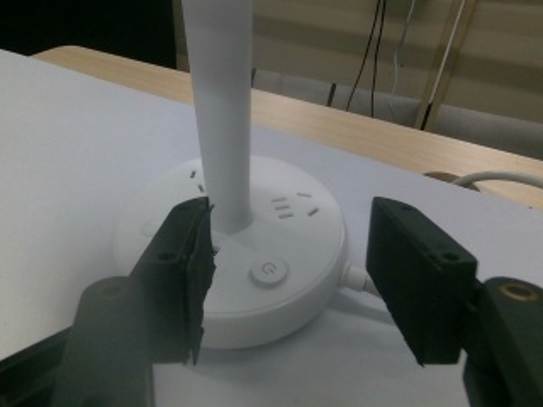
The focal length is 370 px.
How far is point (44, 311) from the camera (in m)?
0.176
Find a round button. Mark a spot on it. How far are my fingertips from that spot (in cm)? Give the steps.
Where the fingertips would meet: pixel (286, 231), depth ~ 11.2 cm
Round button: pixel (268, 268), depth ~ 15.6 cm
Forward = object depth - fingertip depth = 15.6 - 11.2 = 4.4 cm
Right of the fingertips ~ -0.4 cm
Down from the fingertips ~ 1.9 cm
Straight-line distance = sqrt(forward**2 + right**2 + down**2) = sqrt(4.4**2 + (-0.4)**2 + 1.9**2) = 4.8 cm
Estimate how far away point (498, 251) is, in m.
0.205
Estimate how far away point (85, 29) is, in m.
0.933
